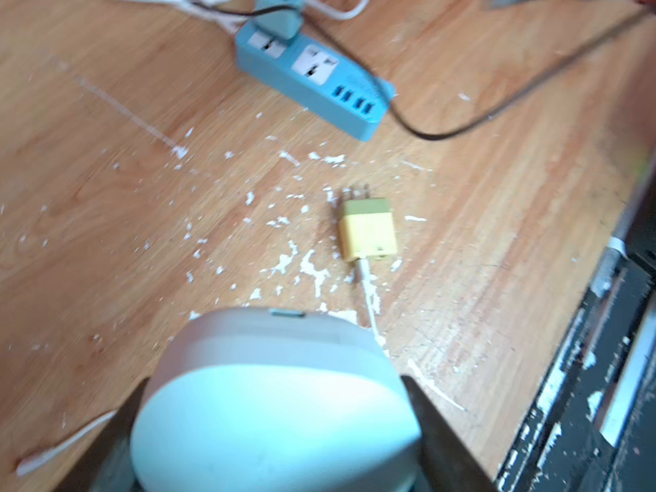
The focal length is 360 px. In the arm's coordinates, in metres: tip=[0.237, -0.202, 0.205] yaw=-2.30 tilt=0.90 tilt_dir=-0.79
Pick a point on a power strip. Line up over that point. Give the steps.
Power strip: pixel (313, 75)
Going straight down, the gripper lands at: (277, 395)
Offset right in the image ≈ 0.045 m
Offset up in the image ≈ 0.240 m
Image right, in the arm's axes = (cos(yaw), sin(yaw)) = (cos(-2.30), sin(-2.30)) = (-0.666, -0.746)
Image up, in the arm's axes = (-sin(yaw), cos(yaw)) = (0.746, -0.666)
Move = offset right × image right + offset up × image up = 0.045 × (-0.666, -0.746) + 0.240 × (0.746, -0.666) = (0.149, -0.193) m
Target = tip + move = (0.237, -0.202) + (0.149, -0.193) = (0.386, -0.395) m
Length of the move = √(0.149² + (-0.193)²) = 0.244 m
Already lined up (within 0.02 m)? 0.244 ≥ 0.02, so no
